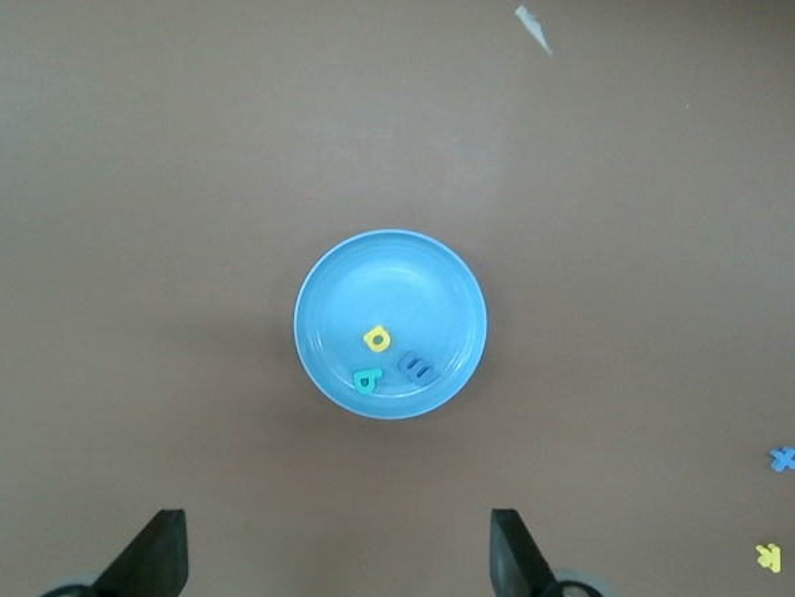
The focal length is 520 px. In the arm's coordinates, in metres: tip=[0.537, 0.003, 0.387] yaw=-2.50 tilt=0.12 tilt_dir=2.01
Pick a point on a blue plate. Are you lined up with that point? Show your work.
Blue plate: at (393, 280)
Going straight down, the gripper lands at: (372, 309)
Error right in the picture ~ 0.022 m
Error up in the picture ~ 0.030 m
Picture right, in the arm's axes = (cos(yaw), sin(yaw)) = (cos(-2.50), sin(-2.50)) = (-0.801, -0.598)
Picture up, in the arm's axes = (-sin(yaw), cos(yaw)) = (0.598, -0.801)
Move = error right * picture right + error up * picture up = 0.022 * (-0.801, -0.598) + 0.030 * (0.598, -0.801) = (0.000, -0.037) m
New position = tip + move = (0.537, 0.003) + (0.000, -0.037) = (0.537, -0.034) m
Distance to move = sqrt(0.000**2 + (-0.037)**2) = 0.037 m
Lined up (within 0.02 m)? 0.037 >= 0.02, so no
